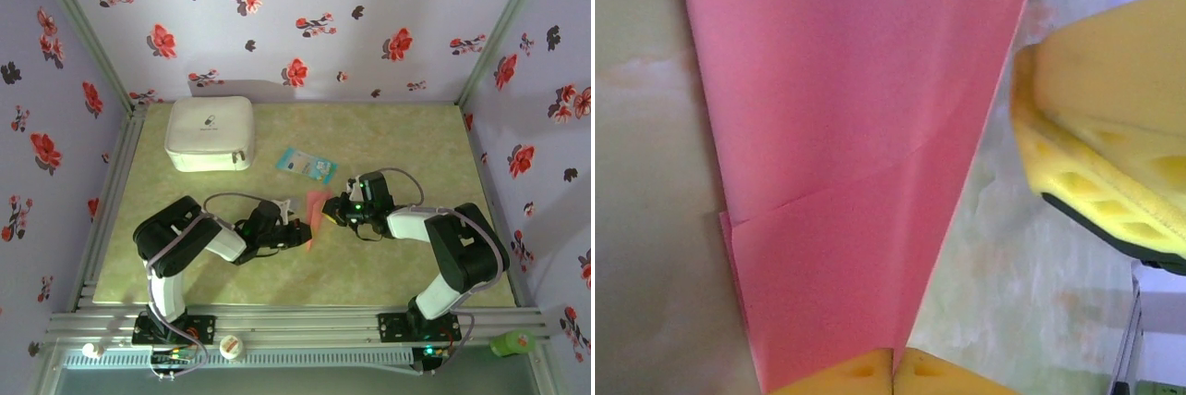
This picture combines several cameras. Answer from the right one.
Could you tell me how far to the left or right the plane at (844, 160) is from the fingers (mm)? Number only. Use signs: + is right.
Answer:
-11
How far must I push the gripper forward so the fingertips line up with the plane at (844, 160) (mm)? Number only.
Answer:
20
